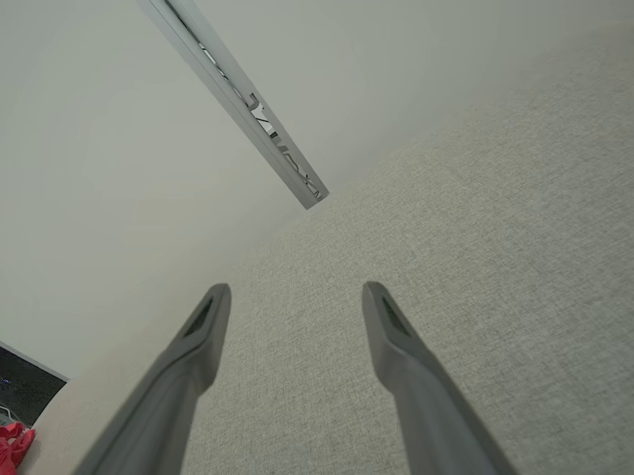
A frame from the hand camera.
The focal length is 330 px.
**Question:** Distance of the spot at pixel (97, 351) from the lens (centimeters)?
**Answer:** 86.7cm

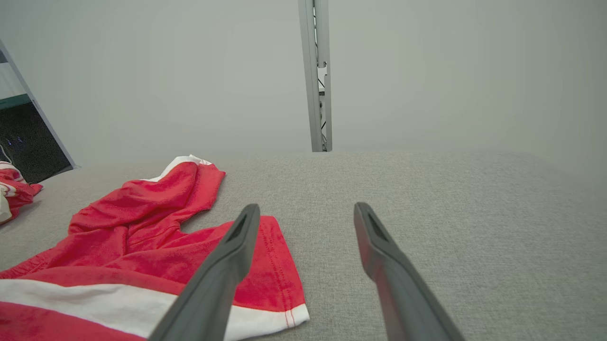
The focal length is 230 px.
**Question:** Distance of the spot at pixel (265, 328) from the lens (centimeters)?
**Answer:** 16.6cm

